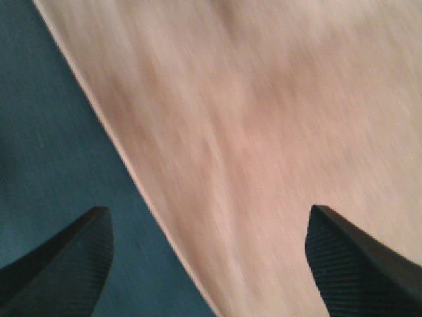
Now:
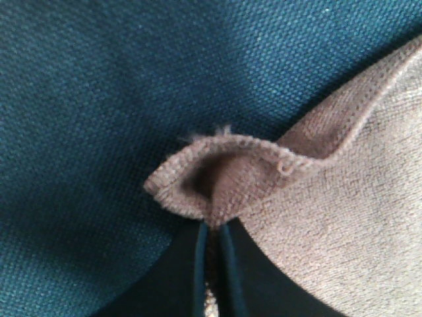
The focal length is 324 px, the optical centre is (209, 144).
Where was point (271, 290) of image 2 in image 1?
on the gripper
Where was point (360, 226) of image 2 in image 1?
out of view
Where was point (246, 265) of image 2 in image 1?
on the gripper
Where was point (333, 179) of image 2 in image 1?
out of view
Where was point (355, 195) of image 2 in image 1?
out of view
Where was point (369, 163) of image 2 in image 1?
out of view
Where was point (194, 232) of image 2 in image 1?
on the gripper
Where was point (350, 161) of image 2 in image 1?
out of view
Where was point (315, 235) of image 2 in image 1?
out of view
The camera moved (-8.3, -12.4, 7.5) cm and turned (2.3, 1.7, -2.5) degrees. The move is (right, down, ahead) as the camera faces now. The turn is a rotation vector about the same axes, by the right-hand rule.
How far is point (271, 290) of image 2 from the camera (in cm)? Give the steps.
In image 1: it moves with the camera, so can't triangulate
Estimated depth ≈ 6.8 cm
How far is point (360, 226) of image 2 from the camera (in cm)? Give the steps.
In image 1: out of view, so can't triangulate
Estimated depth ≈ 13.0 cm
